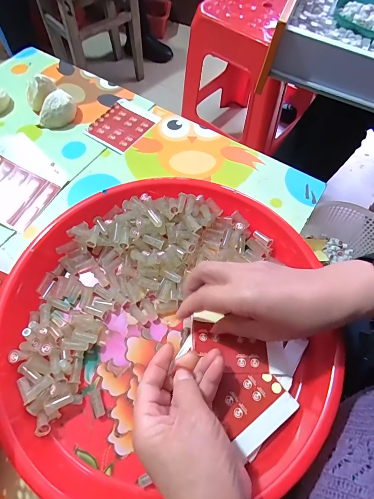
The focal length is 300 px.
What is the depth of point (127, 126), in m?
0.47
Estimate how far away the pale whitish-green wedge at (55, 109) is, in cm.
46.3
